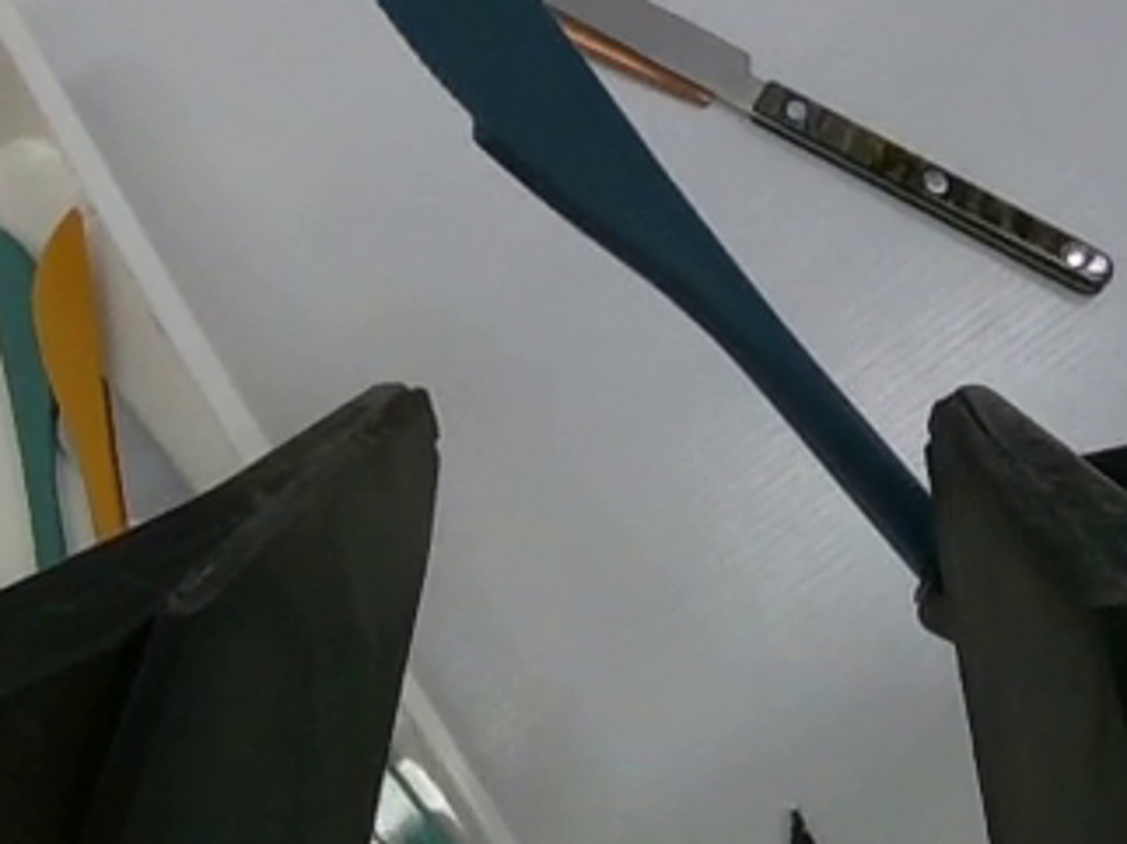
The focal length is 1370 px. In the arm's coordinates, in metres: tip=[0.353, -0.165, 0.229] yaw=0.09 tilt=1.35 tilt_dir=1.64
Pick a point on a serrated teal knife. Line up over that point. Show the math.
Serrated teal knife: pixel (463, 8)
Spot straight below the gripper: (680, 406)
Gap right in the picture ≈ -0.021 m
Gap up in the picture ≈ 0.018 m
Picture right, in the arm's axes = (cos(yaw), sin(yaw)) = (cos(0.09), sin(0.09)) = (0.996, 0.090)
Picture up, in the arm's axes = (-sin(yaw), cos(yaw)) = (-0.090, 0.996)
Move = gap right * picture right + gap up * picture up = -0.021 * (0.996, 0.090) + 0.018 * (-0.090, 0.996) = (-0.023, 0.016) m
Goal = tip + move = (0.353, -0.165) + (-0.023, 0.016) = (0.330, -0.149) m
Length of the move = sqrt((-0.023)^2 + 0.016^2) = 0.028 m
Lined up before moving (within 0.02 m)? 0.028 >= 0.02, so no
